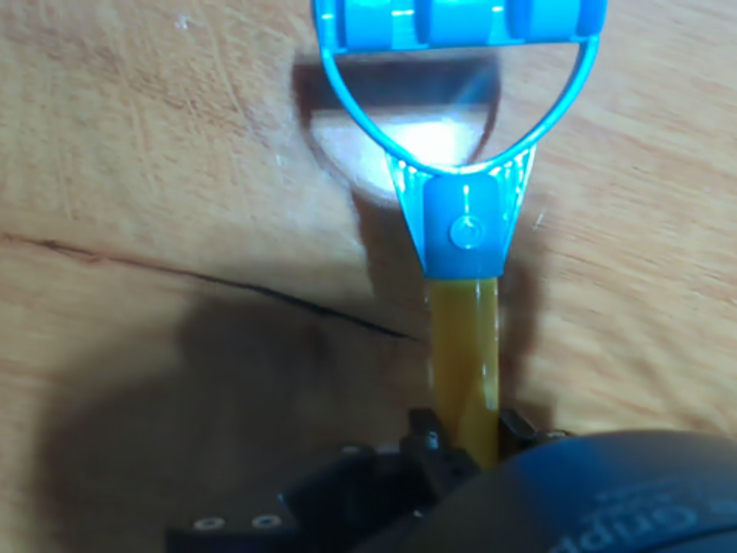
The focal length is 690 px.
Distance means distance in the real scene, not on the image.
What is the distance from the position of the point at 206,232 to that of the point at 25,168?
72 millimetres

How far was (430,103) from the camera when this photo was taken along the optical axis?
27.0cm

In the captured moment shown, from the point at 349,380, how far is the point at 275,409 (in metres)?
0.032

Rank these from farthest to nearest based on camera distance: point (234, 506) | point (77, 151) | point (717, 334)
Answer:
point (717, 334) → point (77, 151) → point (234, 506)

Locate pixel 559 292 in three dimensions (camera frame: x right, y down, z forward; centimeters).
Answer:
(7.6, 0.6, 27.9)

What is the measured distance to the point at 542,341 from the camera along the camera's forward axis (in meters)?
0.280

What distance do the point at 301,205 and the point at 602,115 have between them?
12.2cm

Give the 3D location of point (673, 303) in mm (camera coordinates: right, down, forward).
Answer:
(122, 11, 282)

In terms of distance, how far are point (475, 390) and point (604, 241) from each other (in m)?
0.142

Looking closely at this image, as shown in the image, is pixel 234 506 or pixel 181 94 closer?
pixel 234 506

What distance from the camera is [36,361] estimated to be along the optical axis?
27.0cm

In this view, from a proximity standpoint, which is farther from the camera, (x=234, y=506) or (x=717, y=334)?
(x=717, y=334)

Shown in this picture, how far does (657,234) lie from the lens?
0.279 metres

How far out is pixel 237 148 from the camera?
0.875 feet

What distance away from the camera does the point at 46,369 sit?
27.0 cm

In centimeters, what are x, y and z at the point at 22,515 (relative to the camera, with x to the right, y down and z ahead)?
(-13.8, 9.5, 27.5)

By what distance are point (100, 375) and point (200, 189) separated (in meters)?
0.083

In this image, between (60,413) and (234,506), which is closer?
(234,506)

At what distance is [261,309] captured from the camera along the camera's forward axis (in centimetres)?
27.3

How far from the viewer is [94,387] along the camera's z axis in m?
0.272

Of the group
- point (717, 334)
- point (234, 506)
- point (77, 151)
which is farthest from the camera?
point (717, 334)

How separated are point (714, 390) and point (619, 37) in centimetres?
14.6

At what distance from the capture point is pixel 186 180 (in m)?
0.267
